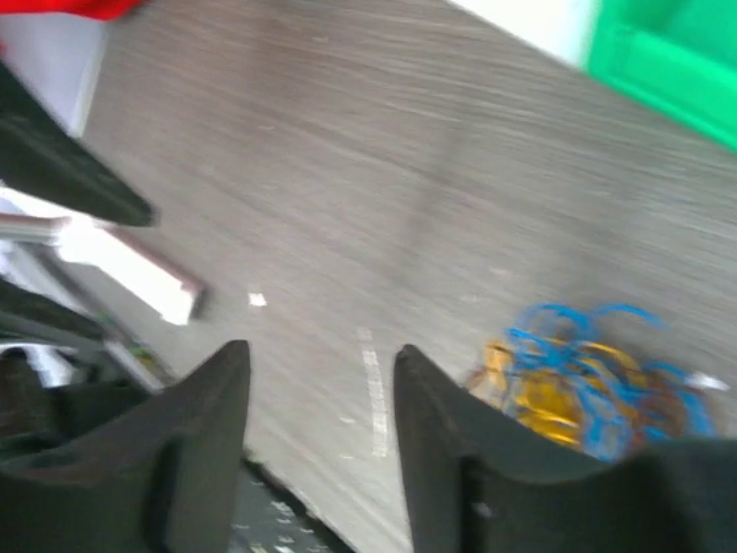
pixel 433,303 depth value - 0.333 meters
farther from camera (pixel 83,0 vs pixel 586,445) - pixel 83,0
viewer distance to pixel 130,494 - 0.060 meters
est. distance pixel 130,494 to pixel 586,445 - 0.217 meters
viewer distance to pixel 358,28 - 0.373 meters
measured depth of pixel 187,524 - 0.083 meters
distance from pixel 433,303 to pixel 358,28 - 0.187 meters
